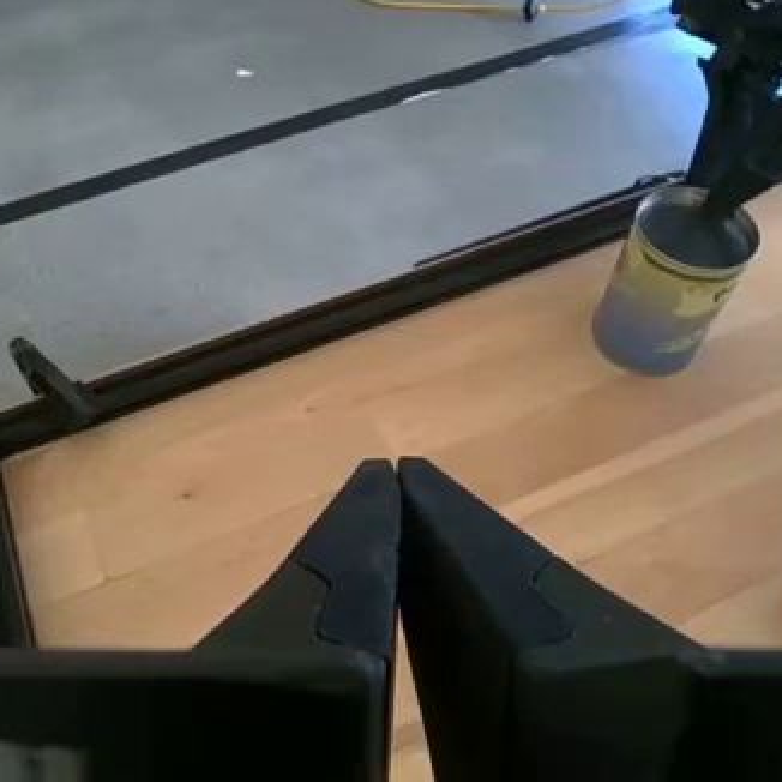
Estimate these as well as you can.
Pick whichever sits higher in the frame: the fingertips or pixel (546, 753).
the fingertips
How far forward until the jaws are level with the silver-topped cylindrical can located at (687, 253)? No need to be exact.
about 13 inches
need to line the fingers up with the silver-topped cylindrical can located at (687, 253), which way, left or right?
right
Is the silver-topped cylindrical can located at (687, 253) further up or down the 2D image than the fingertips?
up
